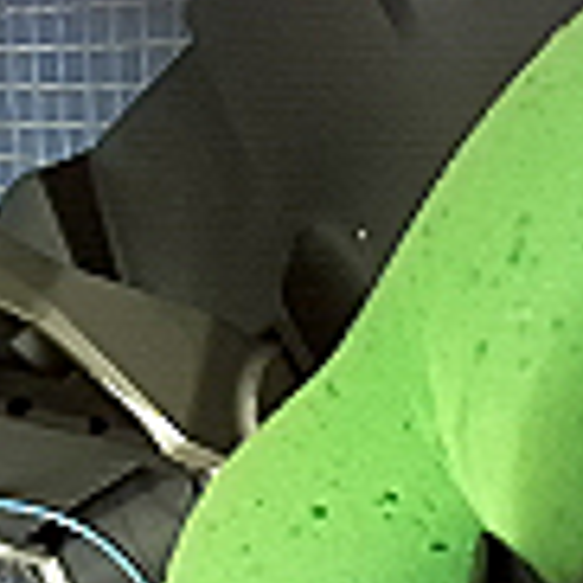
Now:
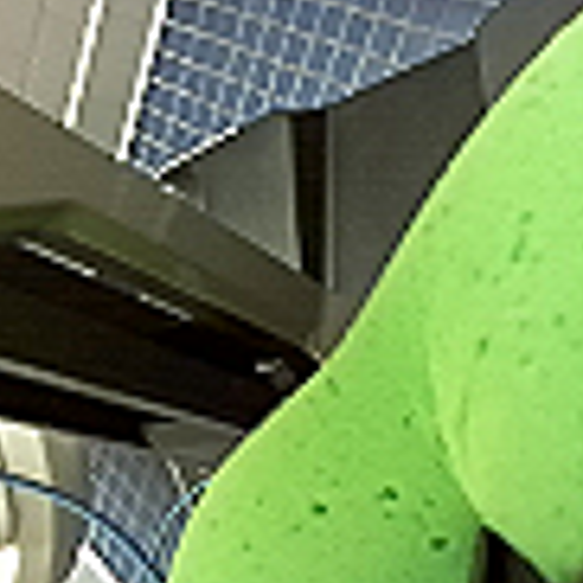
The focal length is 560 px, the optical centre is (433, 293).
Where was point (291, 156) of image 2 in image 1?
[56, 218]
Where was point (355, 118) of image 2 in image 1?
[118, 155]
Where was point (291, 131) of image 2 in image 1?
[48, 191]
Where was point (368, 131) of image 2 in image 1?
[133, 164]
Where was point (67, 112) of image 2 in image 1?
out of view
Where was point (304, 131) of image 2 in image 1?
[64, 186]
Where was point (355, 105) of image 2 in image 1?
[115, 141]
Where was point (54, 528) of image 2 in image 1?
out of view
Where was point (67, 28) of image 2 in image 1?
out of view
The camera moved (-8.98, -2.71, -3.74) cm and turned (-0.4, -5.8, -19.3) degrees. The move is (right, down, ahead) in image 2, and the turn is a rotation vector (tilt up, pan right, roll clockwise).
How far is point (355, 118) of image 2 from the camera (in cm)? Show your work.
In image 1: (118, 155)
Lens distortion: small
Corrected for the turn = (118, 155) rotated by (0.4, 5.8, 19.3) degrees = (247, 74)
Disparity in x = 247 − 355 = -108 px
Pixels from centre = 247 − 433 = -186 px
Depth = (focal length × move right − pixels from centre × move ahead) / disparity = (560 × (-8.98) − (-186) × (-3.74)) / (-108) = (-5028.8 − 695.64) / (-108) = -5724.44 / (-108) = 53.0 cm
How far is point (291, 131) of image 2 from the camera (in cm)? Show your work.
In image 1: (48, 191)
Lens distortion: small
Corrected for the turn = (48, 191) rotated by (0.4, 5.8, 19.3) degrees = (176, 87)
Disparity in x = 176 − 291 = -115 px
Pixels from centre = 176 − 433 = -257 px
Depth = (focal length × move right − pixels from centre × move ahead) / disparity = (560 × (-8.98) − (-257) × (-3.74)) / (-115) = (-5028.8 − 961.18) / (-115) = -5989.98 / (-115) = 52.1 cm
